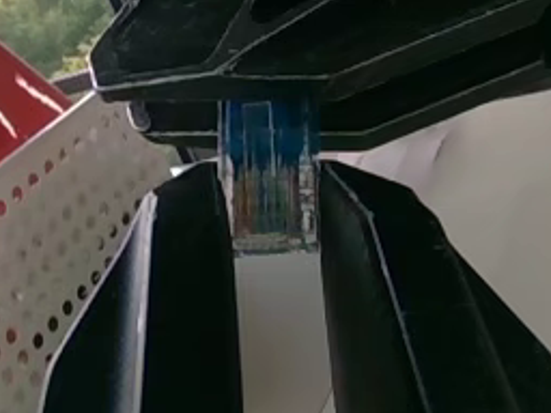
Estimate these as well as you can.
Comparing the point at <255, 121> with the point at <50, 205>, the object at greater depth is the point at <50, 205>.
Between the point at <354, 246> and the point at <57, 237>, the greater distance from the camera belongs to the point at <57, 237>.
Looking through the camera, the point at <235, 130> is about 9.4 centimetres away.
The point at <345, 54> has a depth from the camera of 8.8 centimetres.
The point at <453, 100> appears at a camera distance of 10.9 centimetres.
